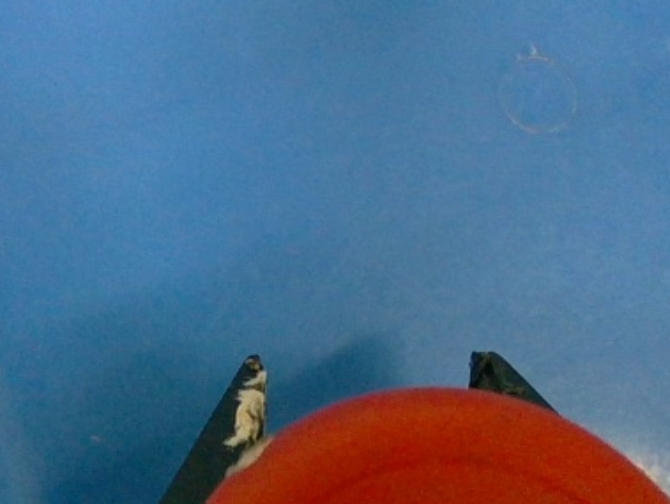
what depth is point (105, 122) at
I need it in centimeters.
12 cm.

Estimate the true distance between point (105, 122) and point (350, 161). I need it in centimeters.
4 cm.

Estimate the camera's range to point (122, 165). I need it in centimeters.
12 cm.

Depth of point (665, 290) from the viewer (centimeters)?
13 cm.

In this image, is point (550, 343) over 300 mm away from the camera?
No.

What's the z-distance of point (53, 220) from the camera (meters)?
0.12 m.

